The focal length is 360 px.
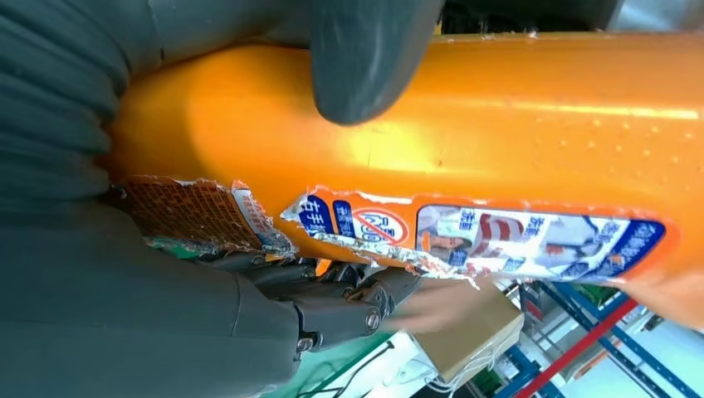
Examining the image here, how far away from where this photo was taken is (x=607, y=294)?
1.96m

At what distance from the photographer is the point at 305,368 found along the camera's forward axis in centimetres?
62.3

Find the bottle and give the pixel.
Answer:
(498,108)

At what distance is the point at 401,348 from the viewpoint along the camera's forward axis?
736 mm

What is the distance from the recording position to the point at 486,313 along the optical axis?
0.70 meters
